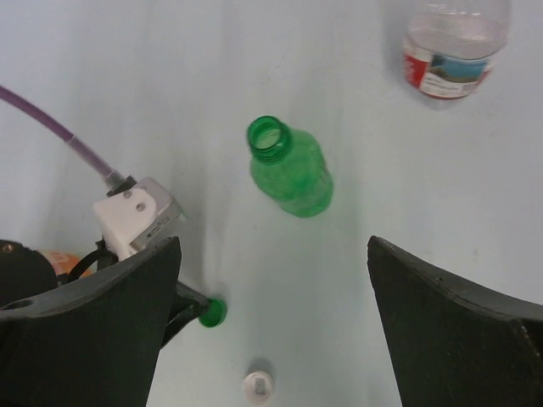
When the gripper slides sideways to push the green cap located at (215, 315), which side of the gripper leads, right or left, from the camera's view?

left

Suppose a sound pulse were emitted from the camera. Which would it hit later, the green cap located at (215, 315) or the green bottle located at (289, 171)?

the green cap

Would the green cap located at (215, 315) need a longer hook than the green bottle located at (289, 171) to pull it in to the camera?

yes

